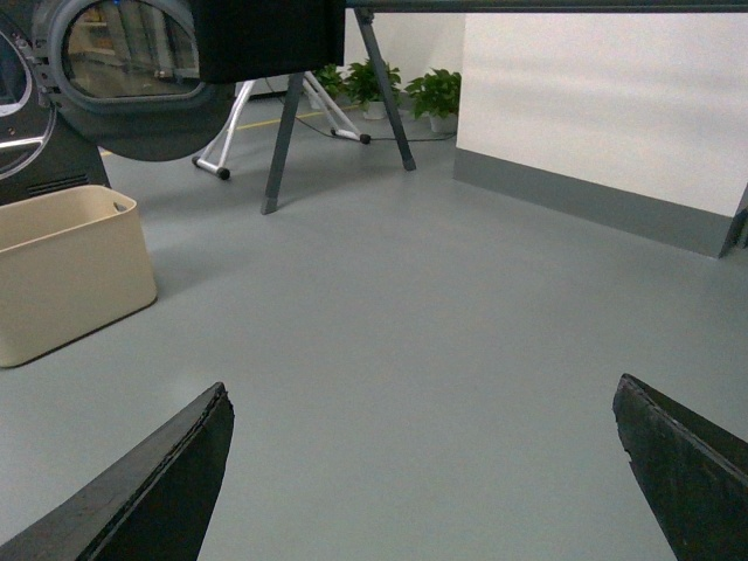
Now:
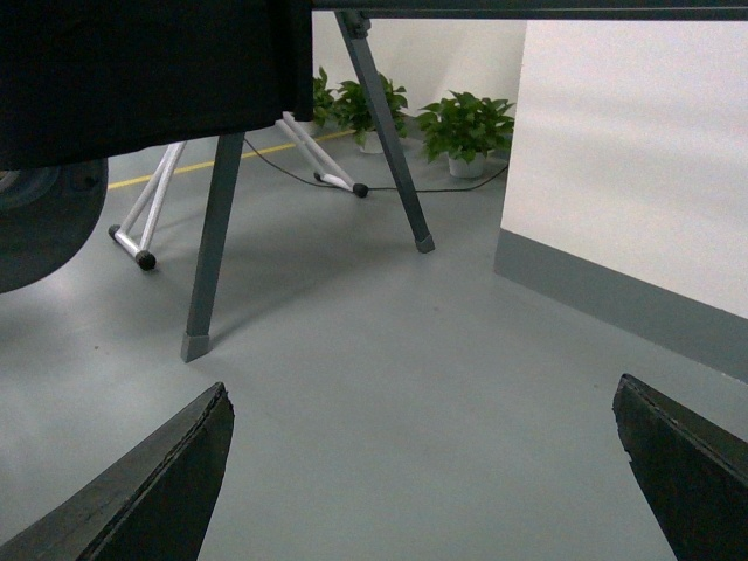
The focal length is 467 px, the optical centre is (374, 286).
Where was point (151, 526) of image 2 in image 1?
on the gripper
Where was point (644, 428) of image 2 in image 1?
on the gripper
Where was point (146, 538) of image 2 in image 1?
on the gripper
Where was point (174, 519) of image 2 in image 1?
on the gripper
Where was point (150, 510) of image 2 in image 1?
on the gripper
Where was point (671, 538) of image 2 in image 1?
on the gripper
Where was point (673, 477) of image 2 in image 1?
on the gripper
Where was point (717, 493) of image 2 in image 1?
on the gripper
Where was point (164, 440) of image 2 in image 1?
on the gripper
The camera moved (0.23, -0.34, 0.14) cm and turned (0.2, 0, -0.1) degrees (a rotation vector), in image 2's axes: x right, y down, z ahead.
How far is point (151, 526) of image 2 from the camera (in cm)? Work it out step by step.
In image 1: it moves with the camera, so can't triangulate
Depth ≈ 7.1 cm
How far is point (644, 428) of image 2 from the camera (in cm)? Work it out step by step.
In image 1: it moves with the camera, so can't triangulate
Depth ≈ 8.9 cm
